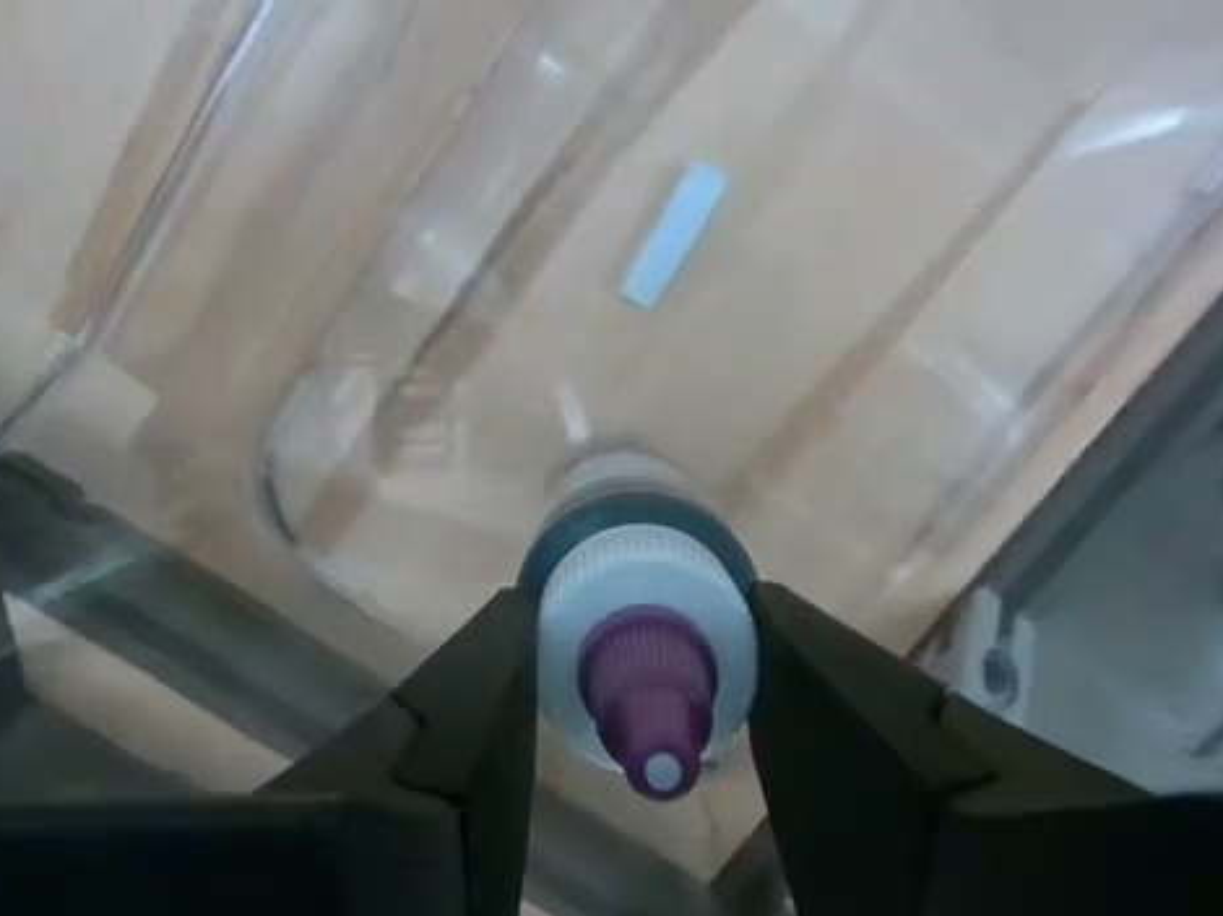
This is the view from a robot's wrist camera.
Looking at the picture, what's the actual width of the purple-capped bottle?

1.4 cm

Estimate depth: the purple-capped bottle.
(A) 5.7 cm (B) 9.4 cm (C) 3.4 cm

(B)

